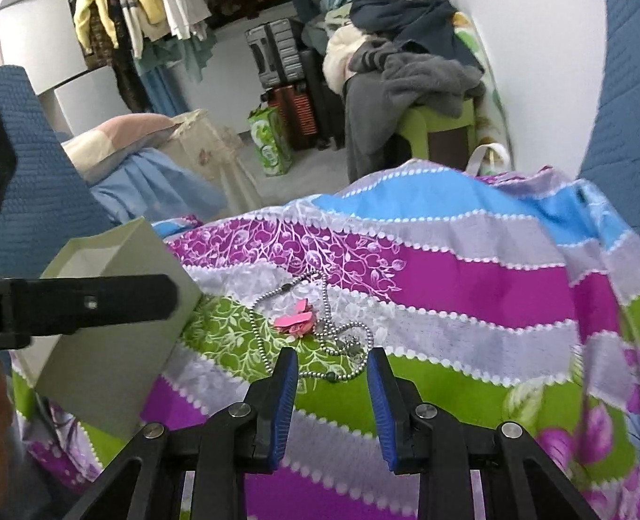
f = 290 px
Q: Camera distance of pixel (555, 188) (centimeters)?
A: 23.0 cm or so.
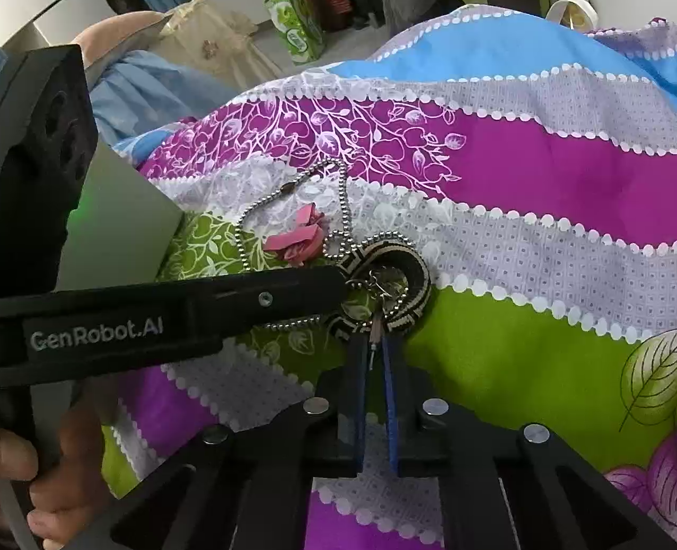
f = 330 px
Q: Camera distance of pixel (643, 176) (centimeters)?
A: 11.2 cm or so.
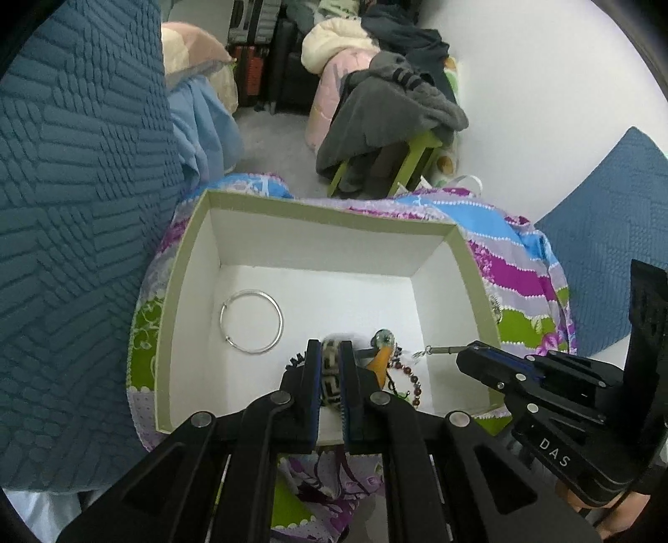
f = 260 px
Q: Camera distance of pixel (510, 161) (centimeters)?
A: 59.6 cm or so.
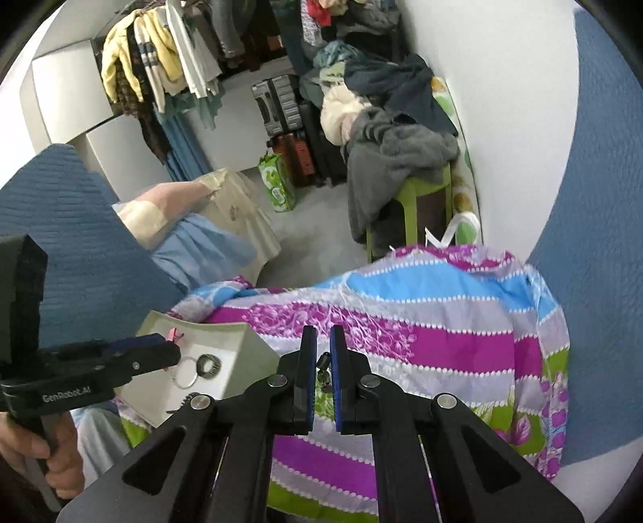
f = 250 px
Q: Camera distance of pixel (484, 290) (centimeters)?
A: 33.3 cm or so.
